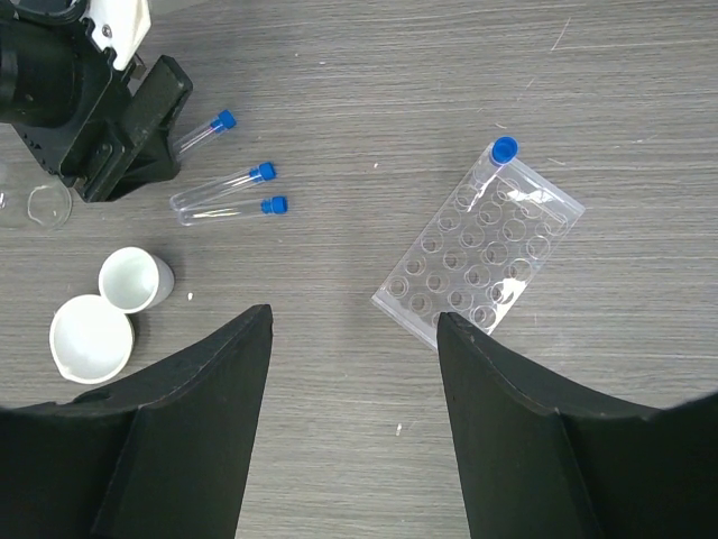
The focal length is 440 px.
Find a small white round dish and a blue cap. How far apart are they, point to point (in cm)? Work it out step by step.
Small white round dish: at (91, 334), depth ≈ 32.9 cm
Blue cap: at (505, 151), depth ≈ 23.5 cm
Difference across the image ≈ 30.3 cm
Depth difference = 32.9 − 23.5 = 9.4 cm
Distance = √(difference across the image² + depth difference²) = √(30.3² + 9.4²) = 31.7 cm
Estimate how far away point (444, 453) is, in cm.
31.3
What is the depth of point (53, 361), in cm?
34.4
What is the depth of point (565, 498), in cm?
6.2
